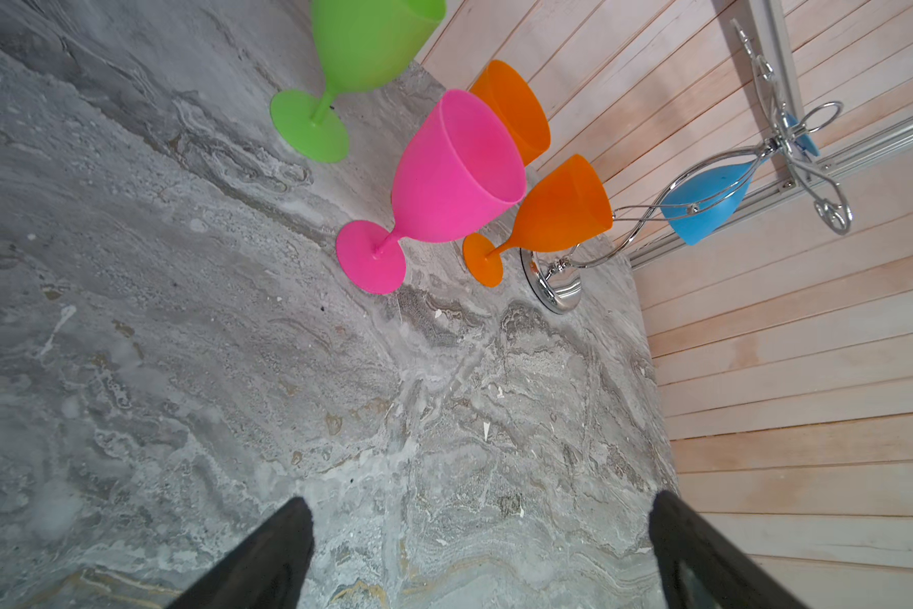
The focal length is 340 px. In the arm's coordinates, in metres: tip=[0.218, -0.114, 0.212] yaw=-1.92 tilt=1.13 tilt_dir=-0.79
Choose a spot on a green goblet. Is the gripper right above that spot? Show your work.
Green goblet: at (369, 35)
Going straight down, the gripper lands at: (269, 517)
Gap right in the picture ≈ -0.042 m (as if seen from straight overhead; perspective puts the point's pixel right of the landing spot)
Gap up in the picture ≈ 0.276 m
Picture right, in the arm's axes = (cos(yaw), sin(yaw)) = (cos(-1.92), sin(-1.92)) = (-0.342, -0.940)
Picture up, in the arm's axes = (-sin(yaw), cos(yaw)) = (0.940, -0.342)
Move = gap right × picture right + gap up × picture up = -0.042 × (-0.342, -0.940) + 0.276 × (0.940, -0.342) = (0.274, -0.055) m
New position = tip + move = (0.218, -0.114) + (0.274, -0.055) = (0.492, -0.169) m
Distance to move = √(0.274² + (-0.055)²) = 0.279 m
Lined up (within 0.02 m)? 0.279 ≥ 0.02, so no
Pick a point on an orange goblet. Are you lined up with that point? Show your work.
Orange goblet: at (566, 212)
Going straight down, the gripper lands at: (269, 517)
Gap right in the picture ≈ 0.172 m
Gap up in the picture ≈ 0.252 m
Picture right, in the arm's axes = (cos(yaw), sin(yaw)) = (cos(-1.92), sin(-1.92)) = (-0.342, -0.940)
Picture up, in the arm's axes = (-sin(yaw), cos(yaw)) = (0.940, -0.342)
Move = gap right × picture right + gap up × picture up = 0.172 × (-0.342, -0.940) + 0.252 × (0.940, -0.342) = (0.178, -0.248) m
New position = tip + move = (0.218, -0.114) + (0.178, -0.248) = (0.396, -0.362) m
Distance to move = √(0.178² + (-0.248)²) = 0.305 m
Lined up (within 0.02 m)? 0.305 ≥ 0.02, so no
